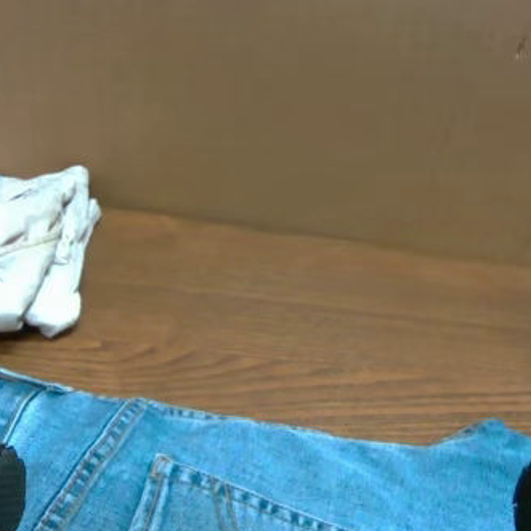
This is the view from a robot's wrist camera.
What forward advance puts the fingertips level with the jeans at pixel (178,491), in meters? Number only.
0.127

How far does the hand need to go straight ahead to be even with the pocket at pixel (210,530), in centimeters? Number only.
10.6

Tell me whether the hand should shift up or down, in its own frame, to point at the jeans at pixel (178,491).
down

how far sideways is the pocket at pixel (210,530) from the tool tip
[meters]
left: 0.032

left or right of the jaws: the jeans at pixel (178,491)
left

